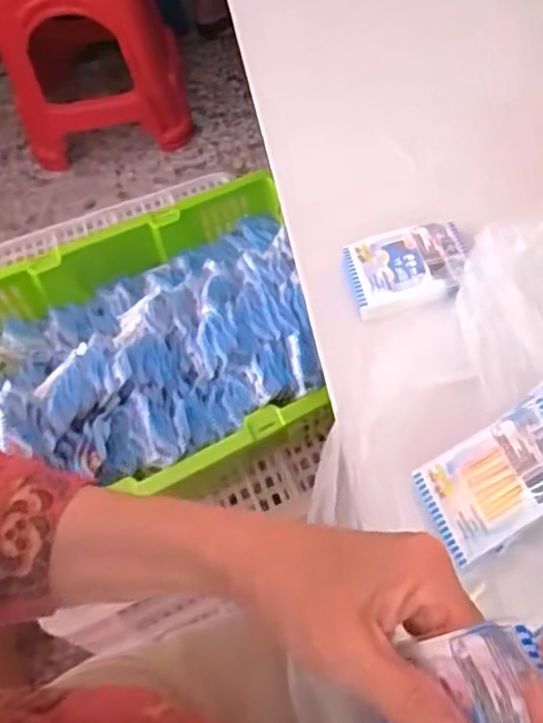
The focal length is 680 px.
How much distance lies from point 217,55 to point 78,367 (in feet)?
4.442

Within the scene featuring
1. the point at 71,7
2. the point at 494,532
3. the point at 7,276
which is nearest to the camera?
the point at 494,532

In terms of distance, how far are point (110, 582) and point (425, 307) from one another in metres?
0.308

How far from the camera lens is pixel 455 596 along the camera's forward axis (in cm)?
29.3

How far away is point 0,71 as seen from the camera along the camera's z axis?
1762 millimetres

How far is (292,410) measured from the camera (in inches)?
29.20

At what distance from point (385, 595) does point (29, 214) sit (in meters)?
1.486

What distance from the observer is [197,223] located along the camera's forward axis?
0.941 meters

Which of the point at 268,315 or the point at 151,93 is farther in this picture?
the point at 151,93

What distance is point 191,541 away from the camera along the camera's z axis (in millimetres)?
320

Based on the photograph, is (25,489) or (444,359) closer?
(25,489)

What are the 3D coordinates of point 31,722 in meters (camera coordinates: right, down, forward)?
(-0.139, 0.211, 0.493)

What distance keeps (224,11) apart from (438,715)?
1.824m

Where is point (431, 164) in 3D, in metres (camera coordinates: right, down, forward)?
(0.393, -0.486, 1.582)

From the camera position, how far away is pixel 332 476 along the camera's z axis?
475 millimetres

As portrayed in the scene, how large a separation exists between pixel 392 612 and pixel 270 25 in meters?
1.479

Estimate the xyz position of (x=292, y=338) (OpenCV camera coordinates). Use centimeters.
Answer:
(2.6, -3.0, 77.8)

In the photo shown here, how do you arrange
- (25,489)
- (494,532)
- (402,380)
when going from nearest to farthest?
(25,489), (494,532), (402,380)

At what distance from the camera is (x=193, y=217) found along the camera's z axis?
93.4 cm

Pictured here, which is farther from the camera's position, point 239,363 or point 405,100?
point 405,100

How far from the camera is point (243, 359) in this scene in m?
0.782

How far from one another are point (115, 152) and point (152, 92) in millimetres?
194

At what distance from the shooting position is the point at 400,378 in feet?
1.693
